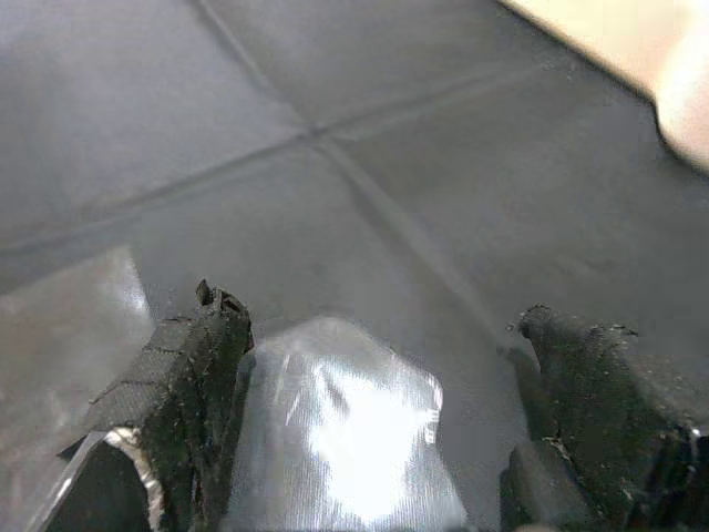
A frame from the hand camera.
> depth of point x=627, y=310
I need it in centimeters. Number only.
13.7
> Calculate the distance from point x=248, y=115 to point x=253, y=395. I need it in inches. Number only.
5.3
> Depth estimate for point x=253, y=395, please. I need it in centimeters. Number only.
11.5
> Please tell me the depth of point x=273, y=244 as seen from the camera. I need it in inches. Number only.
6.2
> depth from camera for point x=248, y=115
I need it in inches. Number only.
8.0
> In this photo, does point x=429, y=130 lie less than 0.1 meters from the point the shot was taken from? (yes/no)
No.
